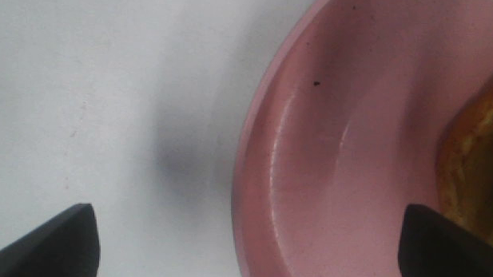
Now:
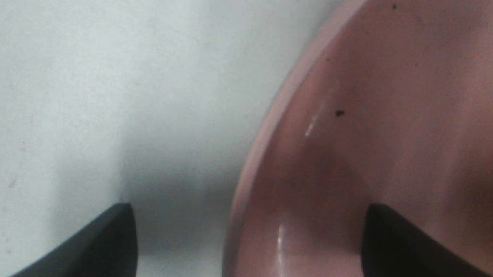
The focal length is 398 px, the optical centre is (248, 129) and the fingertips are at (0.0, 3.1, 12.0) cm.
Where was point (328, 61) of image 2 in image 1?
[305, 43]
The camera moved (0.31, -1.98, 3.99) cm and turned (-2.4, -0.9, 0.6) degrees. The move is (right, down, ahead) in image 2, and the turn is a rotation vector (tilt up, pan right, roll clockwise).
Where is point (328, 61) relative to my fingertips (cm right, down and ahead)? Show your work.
Match in image 1: (305, 43)
Lens distortion: small
Corrected for the turn = (305, 43) rotated by (2.4, 0.9, -0.6) degrees = (311, 25)
Shift in y = 25 - 61 = -36 px
Pixels from centre = 25 - 129 = -104 px
Depth = (focal length * move down - pixels from centre * move ahead) / shift = (398 * (-1.98) - (-104) * 3.99) / (-36) = (-788.04 - (-414.96)) / (-36) = -373.08 / (-36) = 10.4 cm
Right of the camera = (x - centre x) * depth / focal length = (328 - 248) * 10.4 / 398 = 2.1 cm
Down from the camera = (y - centre y) * depth / focal length = (61 - 129) * 10.4 / 398 = -1.8 cm
Offset = (right, down, depth) - fingertips = (2.1, -1.8, 10.4) - (0.0, 3.1, 12.0) = (2.1, -4.9, -1.6) cm
If I closed now, would that point be between the fingertips? no
